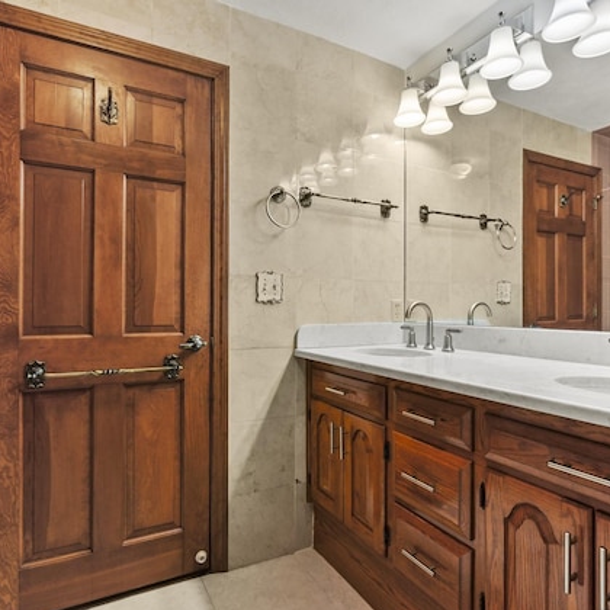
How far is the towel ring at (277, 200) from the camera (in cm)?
191.3
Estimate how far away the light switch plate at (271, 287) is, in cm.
189.6
